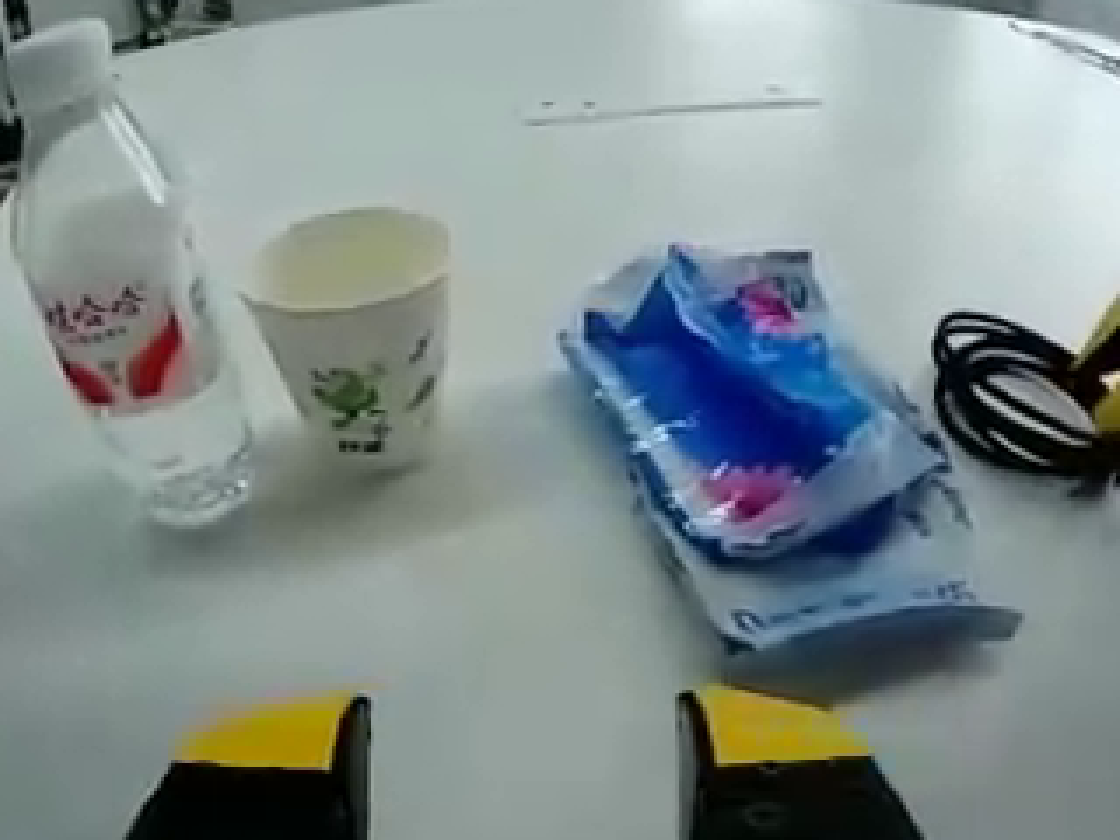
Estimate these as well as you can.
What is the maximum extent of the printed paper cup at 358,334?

8.8 centimeters.

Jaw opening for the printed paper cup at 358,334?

6.1 centimeters.

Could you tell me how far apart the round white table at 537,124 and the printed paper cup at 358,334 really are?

38.7 centimeters.

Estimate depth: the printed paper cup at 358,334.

22.6 centimeters.

